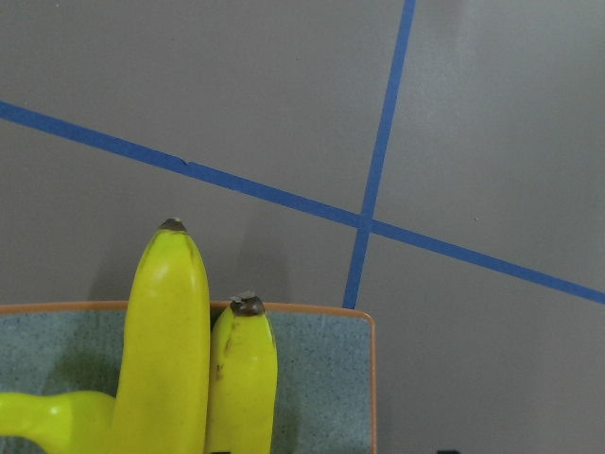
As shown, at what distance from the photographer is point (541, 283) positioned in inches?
14.61

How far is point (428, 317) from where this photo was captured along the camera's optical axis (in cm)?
33.2

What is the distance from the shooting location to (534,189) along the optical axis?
38.1 centimetres

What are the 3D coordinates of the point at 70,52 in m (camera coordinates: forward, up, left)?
(0.271, 0.109, 0.144)

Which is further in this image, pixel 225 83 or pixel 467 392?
pixel 467 392

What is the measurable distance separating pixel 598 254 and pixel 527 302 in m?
0.097

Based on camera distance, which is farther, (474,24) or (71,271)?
(474,24)

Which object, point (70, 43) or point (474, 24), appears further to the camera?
point (474, 24)

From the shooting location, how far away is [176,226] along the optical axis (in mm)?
218

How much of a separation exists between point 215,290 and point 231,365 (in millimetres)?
84

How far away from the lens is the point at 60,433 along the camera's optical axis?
0.187 m

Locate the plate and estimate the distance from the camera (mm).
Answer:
[321,379], 246 mm

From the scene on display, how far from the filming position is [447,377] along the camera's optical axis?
330mm

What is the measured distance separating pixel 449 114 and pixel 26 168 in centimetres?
30.7

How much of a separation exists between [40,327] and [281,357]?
0.119 meters

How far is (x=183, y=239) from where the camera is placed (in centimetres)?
20.7

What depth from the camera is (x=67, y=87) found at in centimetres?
26.8

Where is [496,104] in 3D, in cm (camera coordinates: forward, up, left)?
(37.9, 10.8, -16.8)
